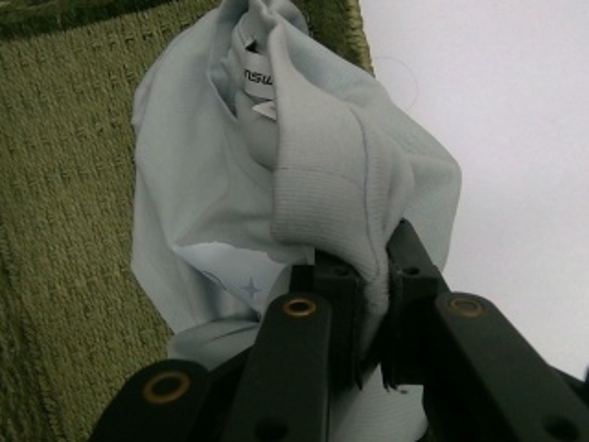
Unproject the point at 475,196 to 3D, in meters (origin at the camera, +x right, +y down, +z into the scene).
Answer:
(0.138, -0.019, 0.295)

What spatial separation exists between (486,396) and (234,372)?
0.040 metres

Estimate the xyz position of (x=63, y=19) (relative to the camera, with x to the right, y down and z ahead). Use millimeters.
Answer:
(-157, -137, 280)

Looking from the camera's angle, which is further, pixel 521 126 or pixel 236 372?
pixel 521 126

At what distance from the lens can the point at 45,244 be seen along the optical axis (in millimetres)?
289

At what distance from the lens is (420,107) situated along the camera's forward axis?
0.291 metres

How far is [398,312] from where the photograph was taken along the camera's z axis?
0.080 metres

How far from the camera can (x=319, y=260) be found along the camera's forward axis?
0.091 m

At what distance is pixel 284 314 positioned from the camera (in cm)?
7.1

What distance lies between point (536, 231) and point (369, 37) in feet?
0.637

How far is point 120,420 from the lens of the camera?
53 millimetres

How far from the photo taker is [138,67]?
28.4 centimetres

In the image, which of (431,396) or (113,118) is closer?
(431,396)

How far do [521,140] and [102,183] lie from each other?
0.309 meters

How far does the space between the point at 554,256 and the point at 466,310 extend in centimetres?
28.5

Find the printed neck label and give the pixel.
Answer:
(258, 78)

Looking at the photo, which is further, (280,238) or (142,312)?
(142,312)

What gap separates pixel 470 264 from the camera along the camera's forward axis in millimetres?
297
